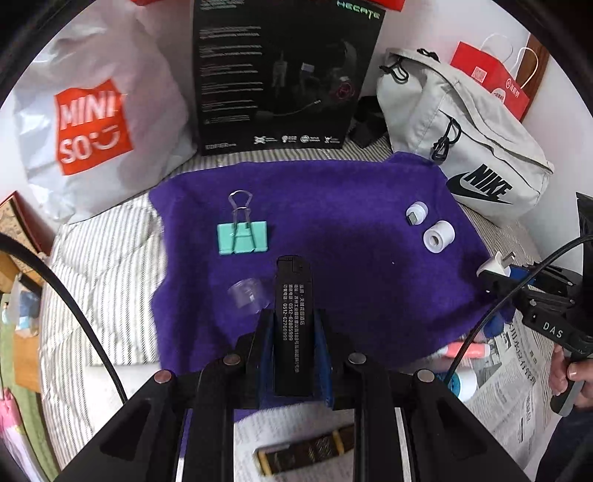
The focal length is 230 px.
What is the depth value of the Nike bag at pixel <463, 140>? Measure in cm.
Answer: Somewhere near 21.4 cm.
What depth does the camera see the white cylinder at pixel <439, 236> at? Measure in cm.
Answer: About 21.1 cm from the camera.
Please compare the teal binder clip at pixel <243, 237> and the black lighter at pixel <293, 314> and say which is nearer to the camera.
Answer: It's the black lighter.
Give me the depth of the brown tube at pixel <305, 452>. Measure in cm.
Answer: The brown tube at pixel <305, 452> sits about 11.7 cm away.
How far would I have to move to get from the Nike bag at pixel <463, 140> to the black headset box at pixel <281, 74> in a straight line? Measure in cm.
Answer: They're about 25.1 cm apart.
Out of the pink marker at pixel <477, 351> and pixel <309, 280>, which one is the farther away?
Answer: That would be the pink marker at pixel <477, 351>.
